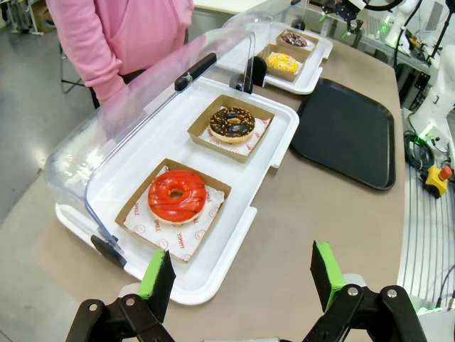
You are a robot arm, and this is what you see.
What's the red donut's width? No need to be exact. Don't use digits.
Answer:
Ninety-one millimetres.
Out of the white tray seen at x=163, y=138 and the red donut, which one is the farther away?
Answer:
The white tray.
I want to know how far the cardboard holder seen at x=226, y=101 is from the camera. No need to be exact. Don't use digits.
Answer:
Five hundred fifty-four millimetres.
